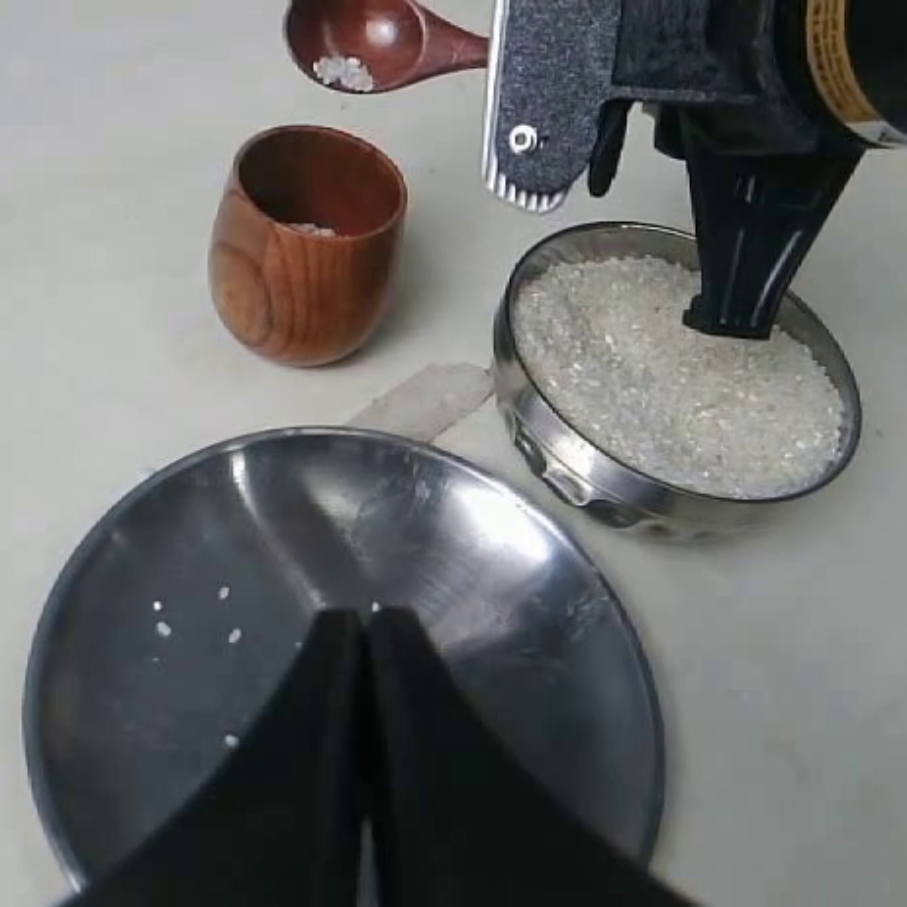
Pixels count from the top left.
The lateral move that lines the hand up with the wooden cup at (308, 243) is 1.8 centimetres to the left.
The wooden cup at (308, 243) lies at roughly 33.8 centimetres from the camera.
